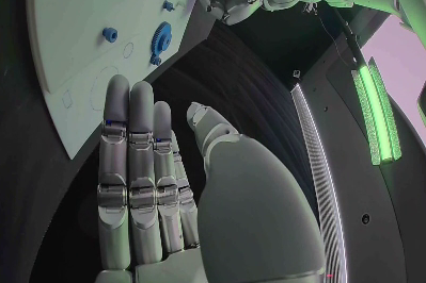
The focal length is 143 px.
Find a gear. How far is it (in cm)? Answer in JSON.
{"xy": [161, 37], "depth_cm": 24.8}
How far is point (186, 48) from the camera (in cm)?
51.0
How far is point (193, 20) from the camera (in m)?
0.39
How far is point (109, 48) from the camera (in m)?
0.14
